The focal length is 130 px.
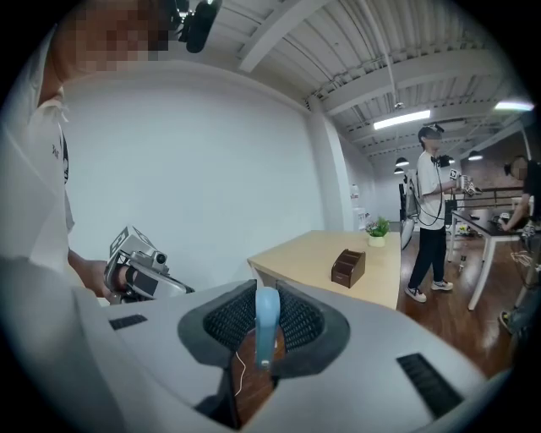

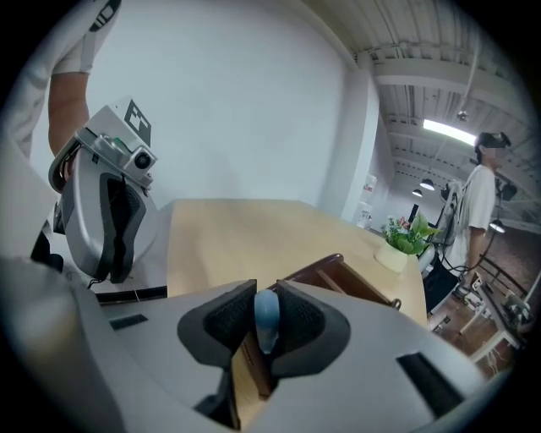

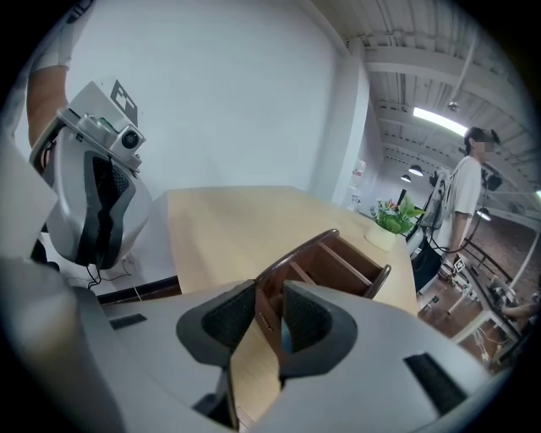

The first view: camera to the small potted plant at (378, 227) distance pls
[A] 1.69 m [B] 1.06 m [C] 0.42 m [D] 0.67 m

[D] 0.67 m

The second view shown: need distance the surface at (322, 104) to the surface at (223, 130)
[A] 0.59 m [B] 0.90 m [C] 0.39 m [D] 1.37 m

[B] 0.90 m

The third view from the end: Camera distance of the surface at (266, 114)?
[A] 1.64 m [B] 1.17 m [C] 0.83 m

[B] 1.17 m

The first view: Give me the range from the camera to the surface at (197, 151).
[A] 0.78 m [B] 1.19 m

[A] 0.78 m

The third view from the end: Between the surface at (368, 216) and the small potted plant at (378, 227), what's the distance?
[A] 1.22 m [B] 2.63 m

[B] 2.63 m

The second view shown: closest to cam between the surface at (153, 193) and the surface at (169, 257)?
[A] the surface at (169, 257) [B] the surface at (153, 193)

[A] the surface at (169, 257)

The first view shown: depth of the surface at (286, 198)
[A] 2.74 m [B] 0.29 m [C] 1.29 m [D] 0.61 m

[C] 1.29 m

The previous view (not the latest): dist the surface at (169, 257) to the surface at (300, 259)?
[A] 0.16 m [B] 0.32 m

[B] 0.32 m

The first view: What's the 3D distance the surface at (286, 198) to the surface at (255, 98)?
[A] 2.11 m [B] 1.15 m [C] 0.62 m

[B] 1.15 m

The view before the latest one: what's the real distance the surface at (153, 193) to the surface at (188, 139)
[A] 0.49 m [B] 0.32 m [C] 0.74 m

[B] 0.32 m

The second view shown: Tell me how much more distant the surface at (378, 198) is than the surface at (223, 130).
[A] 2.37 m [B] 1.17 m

[A] 2.37 m

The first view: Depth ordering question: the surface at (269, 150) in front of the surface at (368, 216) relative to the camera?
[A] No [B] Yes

[B] Yes

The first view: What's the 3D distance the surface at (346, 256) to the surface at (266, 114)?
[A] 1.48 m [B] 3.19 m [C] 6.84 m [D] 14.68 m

[A] 1.48 m

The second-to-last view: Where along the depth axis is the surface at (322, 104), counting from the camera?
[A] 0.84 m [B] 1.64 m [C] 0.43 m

[A] 0.84 m

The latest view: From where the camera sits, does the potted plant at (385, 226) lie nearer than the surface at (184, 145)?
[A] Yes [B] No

[A] Yes

